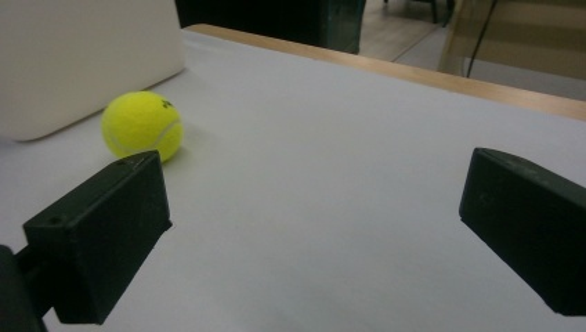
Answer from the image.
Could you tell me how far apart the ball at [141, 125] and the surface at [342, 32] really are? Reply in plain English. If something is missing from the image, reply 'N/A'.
From the ball at [141, 125] to the surface at [342, 32] it is 188.1 cm.
